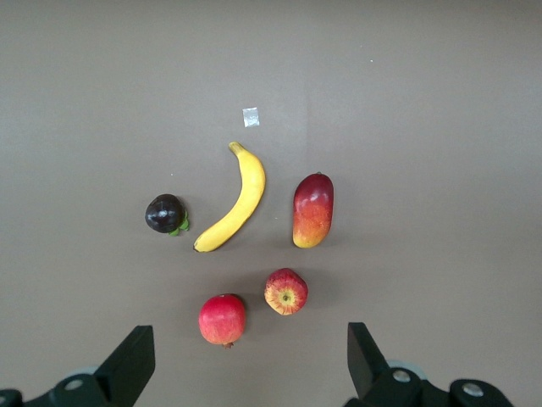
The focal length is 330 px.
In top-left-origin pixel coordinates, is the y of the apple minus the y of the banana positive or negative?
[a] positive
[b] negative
[a] positive

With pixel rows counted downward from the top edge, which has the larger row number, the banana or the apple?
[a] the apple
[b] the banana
[a] the apple

